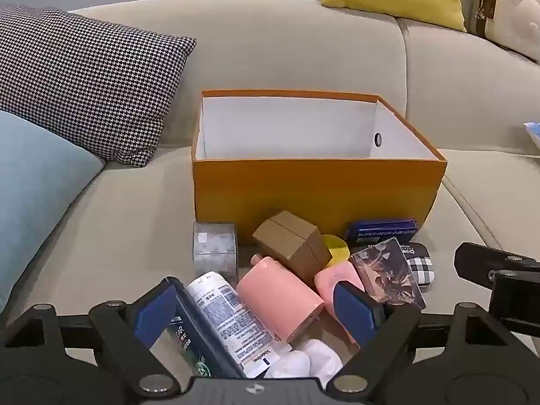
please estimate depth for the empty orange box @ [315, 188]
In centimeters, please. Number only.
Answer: 32.5
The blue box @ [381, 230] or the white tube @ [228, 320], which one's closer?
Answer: white tube
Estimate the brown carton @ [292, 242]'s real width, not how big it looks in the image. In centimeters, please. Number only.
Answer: 4.5
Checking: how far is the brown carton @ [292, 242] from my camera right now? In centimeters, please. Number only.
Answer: 29.1
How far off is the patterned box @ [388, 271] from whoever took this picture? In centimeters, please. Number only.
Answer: 30.4
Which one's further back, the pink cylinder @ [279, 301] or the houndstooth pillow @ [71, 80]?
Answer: houndstooth pillow
